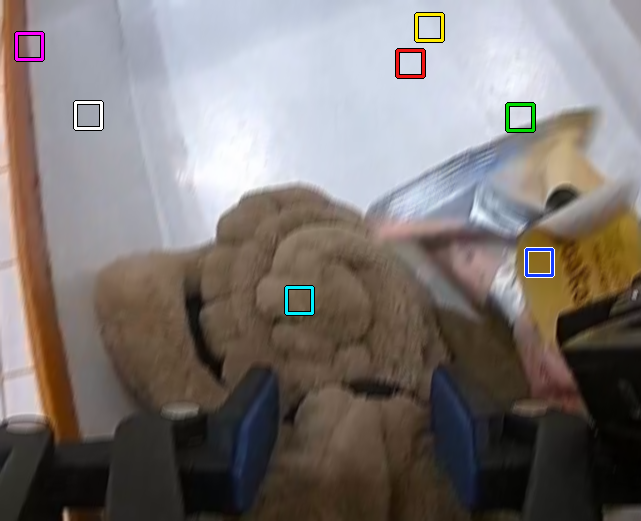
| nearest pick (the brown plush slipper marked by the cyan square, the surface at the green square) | brown plush slipper marked by the cyan square |
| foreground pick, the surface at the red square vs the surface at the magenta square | surface at the magenta square |
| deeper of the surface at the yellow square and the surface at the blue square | surface at the yellow square |
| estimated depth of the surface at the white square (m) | 0.21 |
